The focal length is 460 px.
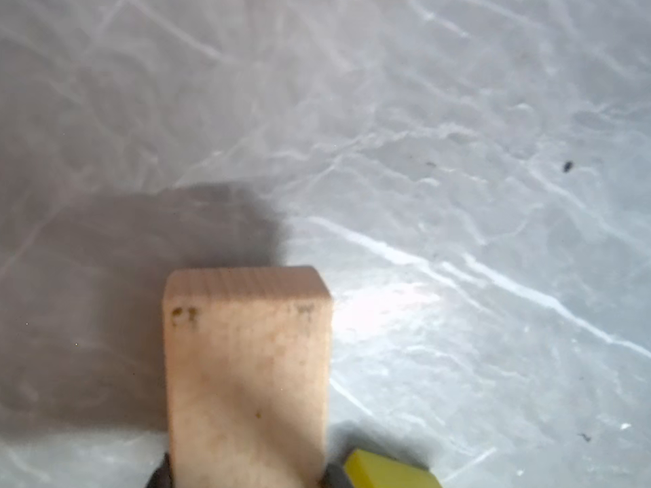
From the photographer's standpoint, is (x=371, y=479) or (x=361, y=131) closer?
(x=361, y=131)

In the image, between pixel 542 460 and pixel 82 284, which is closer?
pixel 82 284

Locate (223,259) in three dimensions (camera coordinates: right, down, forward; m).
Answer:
(-0.022, 0.003, 0.094)

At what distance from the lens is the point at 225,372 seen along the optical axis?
83 millimetres

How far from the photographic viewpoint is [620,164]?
122mm

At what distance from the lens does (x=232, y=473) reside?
88 millimetres

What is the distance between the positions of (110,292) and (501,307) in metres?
0.095

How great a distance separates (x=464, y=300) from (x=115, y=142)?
0.289 ft

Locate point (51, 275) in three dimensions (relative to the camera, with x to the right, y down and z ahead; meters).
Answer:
(-0.054, 0.006, 0.083)

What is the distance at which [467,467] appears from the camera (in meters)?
0.141

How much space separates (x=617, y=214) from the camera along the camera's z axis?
0.127 meters

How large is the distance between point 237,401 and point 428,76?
0.235ft

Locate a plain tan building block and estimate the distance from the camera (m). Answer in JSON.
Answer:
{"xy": [246, 369], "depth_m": 0.084}

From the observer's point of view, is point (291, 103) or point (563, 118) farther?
point (563, 118)

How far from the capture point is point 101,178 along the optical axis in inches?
3.16

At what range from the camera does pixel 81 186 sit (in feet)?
0.261

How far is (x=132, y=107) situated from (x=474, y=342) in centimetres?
9.8

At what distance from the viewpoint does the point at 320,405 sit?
0.295 ft
